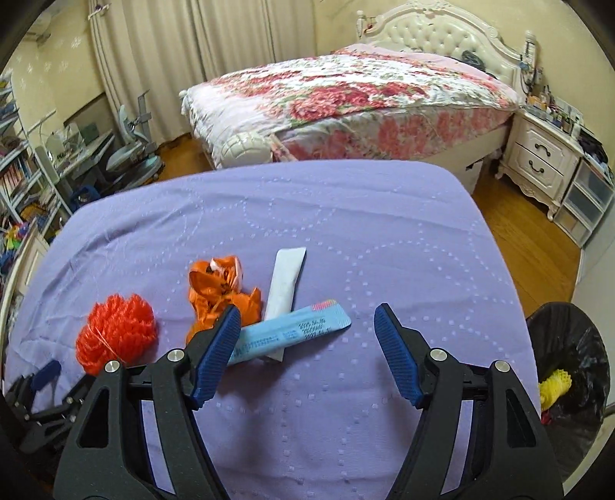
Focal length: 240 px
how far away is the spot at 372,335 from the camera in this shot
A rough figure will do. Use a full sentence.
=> The z-distance from the camera to the spot at 372,335 is 142 mm.
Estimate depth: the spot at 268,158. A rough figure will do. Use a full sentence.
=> The spot at 268,158 has a depth from the camera of 377 mm.
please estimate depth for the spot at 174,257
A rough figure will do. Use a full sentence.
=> From the viewpoint of this photo, the spot at 174,257 is 210 mm away.
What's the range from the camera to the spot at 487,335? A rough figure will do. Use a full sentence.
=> The distance from the camera to the spot at 487,335 comes out to 123 mm.
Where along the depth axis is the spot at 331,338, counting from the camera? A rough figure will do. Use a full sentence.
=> The spot at 331,338 lies at roughly 145 mm from the camera.
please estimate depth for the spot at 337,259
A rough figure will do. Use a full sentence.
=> Relative to the camera, the spot at 337,259 sits at a depth of 186 mm.
